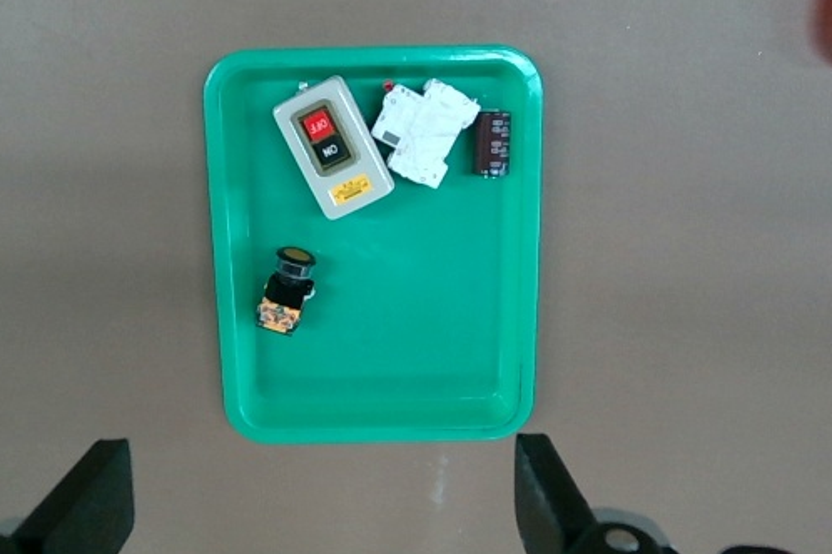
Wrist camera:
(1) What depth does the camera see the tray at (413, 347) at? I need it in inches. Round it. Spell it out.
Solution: Twenty-two inches.
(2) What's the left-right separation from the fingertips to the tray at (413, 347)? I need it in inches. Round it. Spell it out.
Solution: Two inches right.
